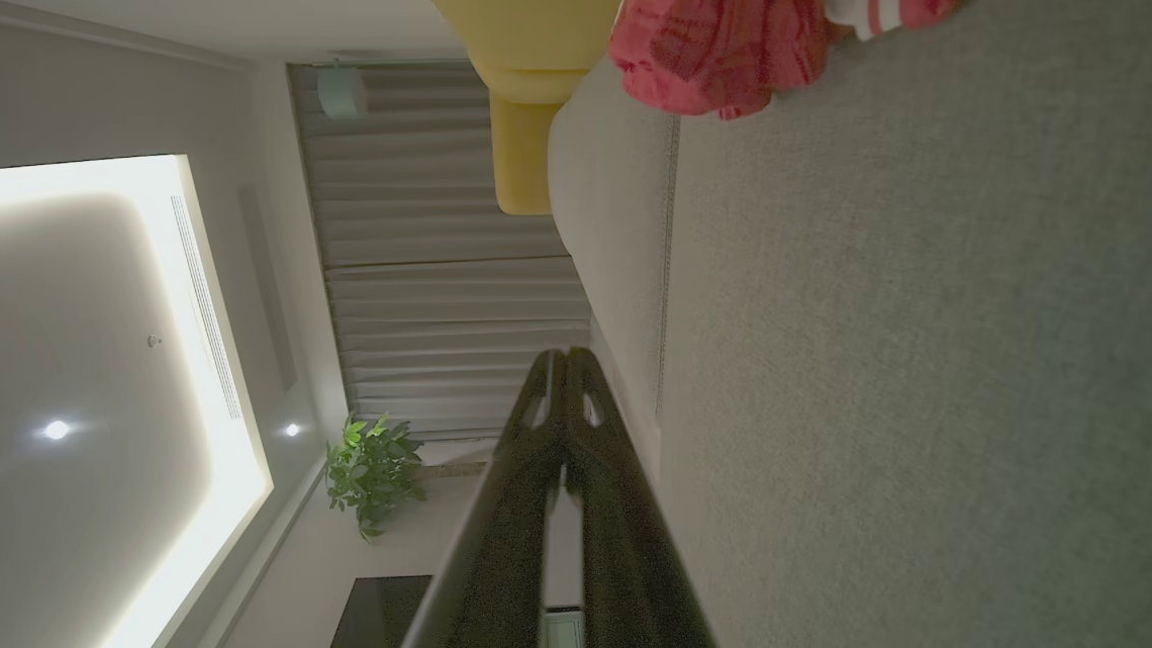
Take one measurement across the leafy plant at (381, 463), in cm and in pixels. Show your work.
True size ≈ 64.8 cm
Edge pixels: (331, 504), (412, 439)
Size in pixels = √((412 − 331)² + (504 − 439)²) = 104 px
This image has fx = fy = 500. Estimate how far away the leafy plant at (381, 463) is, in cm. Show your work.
Depth = focal length × true size ÷ size in pixels = 500 × 64.8 ÷ 104 = 311.5 cm
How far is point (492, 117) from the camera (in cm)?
259.8
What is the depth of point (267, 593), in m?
2.769
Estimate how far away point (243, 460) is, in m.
2.950
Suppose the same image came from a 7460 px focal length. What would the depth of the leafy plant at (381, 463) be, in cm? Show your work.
Depth = focal length × true size ÷ size in pixels = 7460 × 64.8 ÷ 104 = 4648.2 cm
